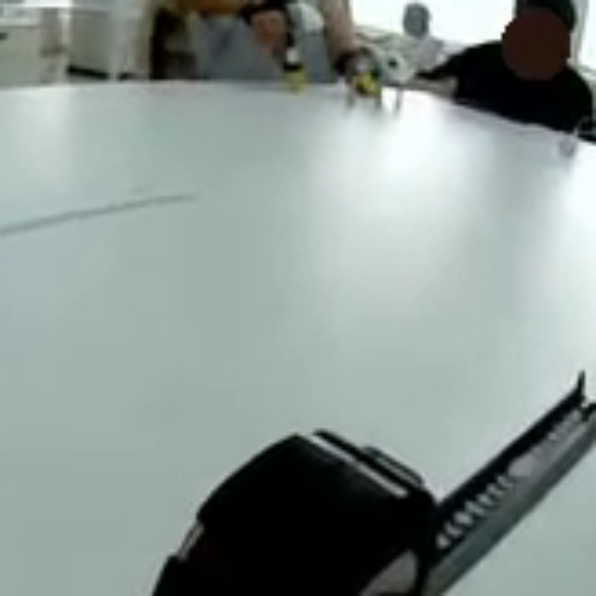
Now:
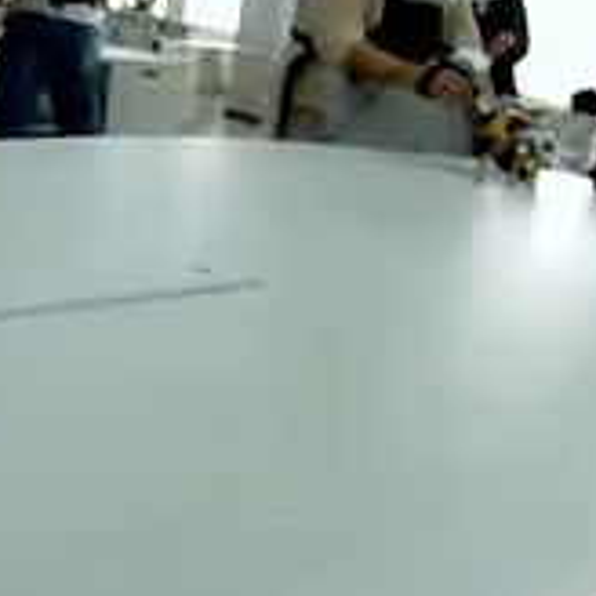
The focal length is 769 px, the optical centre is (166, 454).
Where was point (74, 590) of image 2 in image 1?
[145, 426]
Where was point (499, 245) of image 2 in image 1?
[383, 154]
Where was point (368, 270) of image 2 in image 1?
[279, 180]
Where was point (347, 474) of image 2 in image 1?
[325, 327]
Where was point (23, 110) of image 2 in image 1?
out of view
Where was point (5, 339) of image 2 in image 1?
out of view
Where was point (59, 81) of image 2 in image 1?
out of view
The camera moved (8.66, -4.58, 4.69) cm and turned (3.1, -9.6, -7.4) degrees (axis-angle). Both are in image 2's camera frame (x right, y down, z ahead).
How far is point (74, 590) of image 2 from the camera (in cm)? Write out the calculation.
Match in image 1: (145, 426)
Lens distortion: small
With the camera's turn undone = (145, 426) rotated by (-3.1, 9.6, 7.4) degrees = (275, 473)
Shift in x = 275 - 74 = 201 px
Pixels from centre = 275 - 166 = 109 px
Depth = (focal length * move right - pixels from centre * move ahead) / shift = (769 * 8.66 - 109 * 4.69) / 201 = (6659.54 - 511.21) / 201 = 6148.33 / 201 = 30.6 cm
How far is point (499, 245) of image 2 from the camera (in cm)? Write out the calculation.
Match in image 1: (383, 154)
Lens distortion: too large to triangulate
Depth by eye: about 88.8 cm
